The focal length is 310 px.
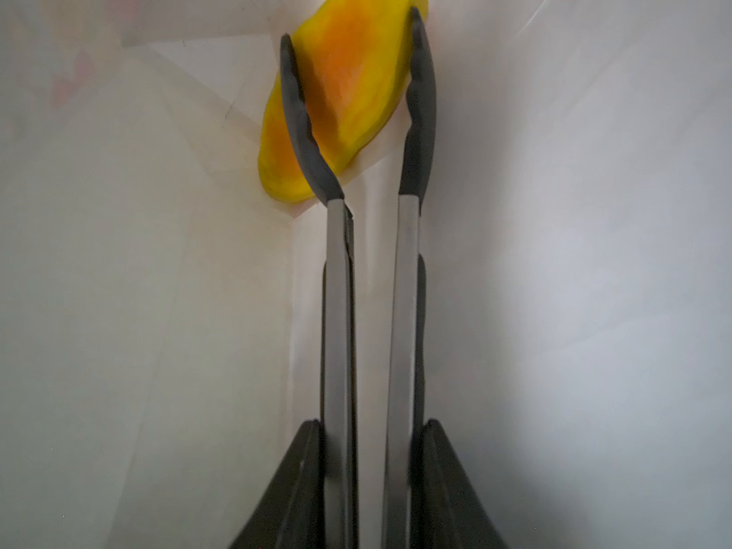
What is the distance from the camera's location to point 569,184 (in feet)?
0.446

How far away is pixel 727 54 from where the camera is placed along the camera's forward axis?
0.338ft

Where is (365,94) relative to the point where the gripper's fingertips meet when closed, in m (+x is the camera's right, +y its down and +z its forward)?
(-0.001, -0.131, 0.054)

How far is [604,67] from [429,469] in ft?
0.526

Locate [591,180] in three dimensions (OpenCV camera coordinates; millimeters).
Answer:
(98, -38, 131)

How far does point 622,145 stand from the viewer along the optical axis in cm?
12.4

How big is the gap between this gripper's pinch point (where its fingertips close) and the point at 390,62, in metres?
0.151

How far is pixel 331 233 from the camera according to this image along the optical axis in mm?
107

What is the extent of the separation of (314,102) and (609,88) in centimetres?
13.2

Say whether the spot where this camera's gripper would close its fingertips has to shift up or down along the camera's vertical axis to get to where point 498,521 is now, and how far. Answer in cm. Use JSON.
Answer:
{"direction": "down", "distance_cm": 8.5}

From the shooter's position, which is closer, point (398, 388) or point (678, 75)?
point (398, 388)

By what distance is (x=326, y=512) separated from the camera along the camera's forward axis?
82mm

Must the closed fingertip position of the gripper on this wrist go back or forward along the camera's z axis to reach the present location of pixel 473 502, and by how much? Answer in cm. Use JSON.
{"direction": "back", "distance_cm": 3.1}

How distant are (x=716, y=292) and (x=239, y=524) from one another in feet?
1.013

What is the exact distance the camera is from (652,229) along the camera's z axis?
11.9 cm

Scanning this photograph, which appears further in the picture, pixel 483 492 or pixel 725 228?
pixel 483 492

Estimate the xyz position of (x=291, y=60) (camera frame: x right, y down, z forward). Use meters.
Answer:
(-0.035, -0.095, 0.143)

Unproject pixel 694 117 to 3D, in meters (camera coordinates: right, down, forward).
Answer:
(0.121, -0.054, 0.109)

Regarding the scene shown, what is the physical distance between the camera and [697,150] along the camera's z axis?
0.360 ft

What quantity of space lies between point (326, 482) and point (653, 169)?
157 mm

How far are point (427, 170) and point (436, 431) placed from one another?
8.0cm

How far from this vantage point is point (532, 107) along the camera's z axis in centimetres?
14.5

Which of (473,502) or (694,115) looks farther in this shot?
(694,115)

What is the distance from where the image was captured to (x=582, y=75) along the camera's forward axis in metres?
0.131

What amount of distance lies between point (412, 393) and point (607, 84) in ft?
0.468

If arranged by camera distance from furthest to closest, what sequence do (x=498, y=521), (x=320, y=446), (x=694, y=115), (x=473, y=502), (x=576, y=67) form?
1. (x=498, y=521)
2. (x=576, y=67)
3. (x=694, y=115)
4. (x=320, y=446)
5. (x=473, y=502)

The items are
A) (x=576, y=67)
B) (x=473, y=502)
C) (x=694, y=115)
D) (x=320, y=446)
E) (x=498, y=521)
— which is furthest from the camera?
(x=498, y=521)
